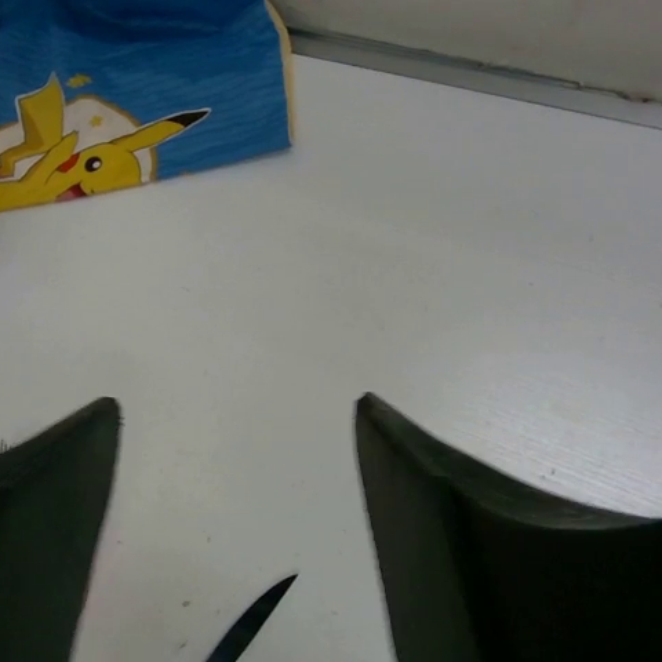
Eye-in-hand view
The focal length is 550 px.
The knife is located 29.5 centimetres from the end effector's fingertips.
